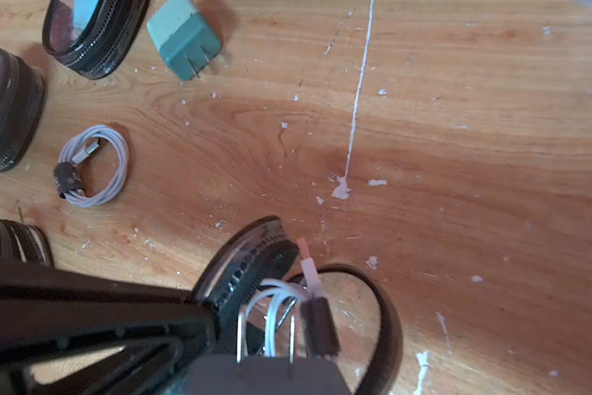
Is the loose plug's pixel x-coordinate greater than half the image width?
No.
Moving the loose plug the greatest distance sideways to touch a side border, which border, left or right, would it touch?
Right.
